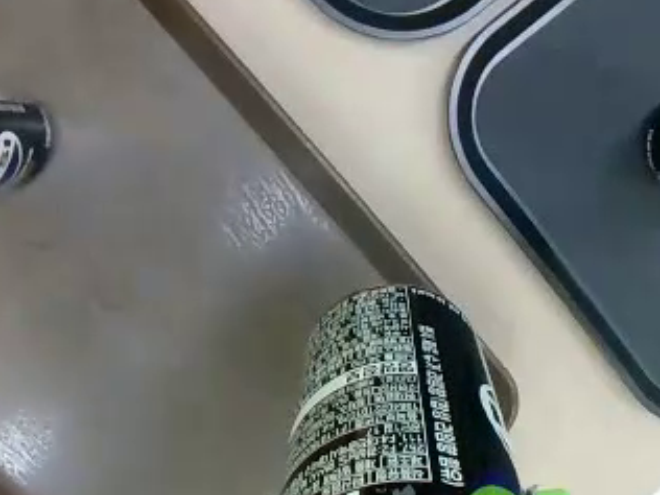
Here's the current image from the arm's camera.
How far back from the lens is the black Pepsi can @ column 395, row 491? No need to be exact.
5 in

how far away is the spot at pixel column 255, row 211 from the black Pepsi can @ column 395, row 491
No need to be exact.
11 in

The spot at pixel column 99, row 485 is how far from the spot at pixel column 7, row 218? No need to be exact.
6 in

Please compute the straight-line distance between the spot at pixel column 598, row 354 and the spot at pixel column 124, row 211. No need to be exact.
11 in

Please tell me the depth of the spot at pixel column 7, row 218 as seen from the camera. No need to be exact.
15 in

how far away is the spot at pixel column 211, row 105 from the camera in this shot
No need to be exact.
15 in

